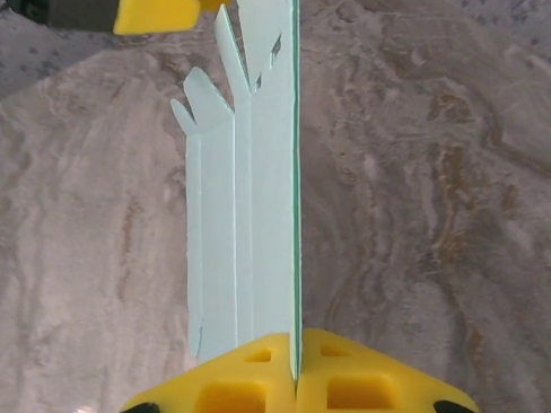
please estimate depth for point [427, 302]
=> It's about 0.375 meters away.
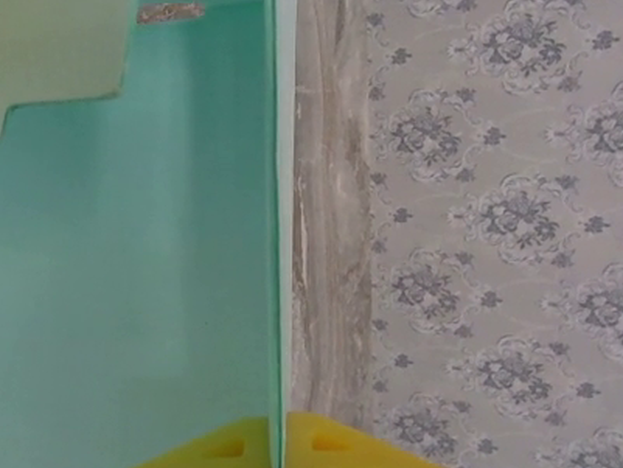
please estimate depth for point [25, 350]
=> It's about 0.122 meters away.
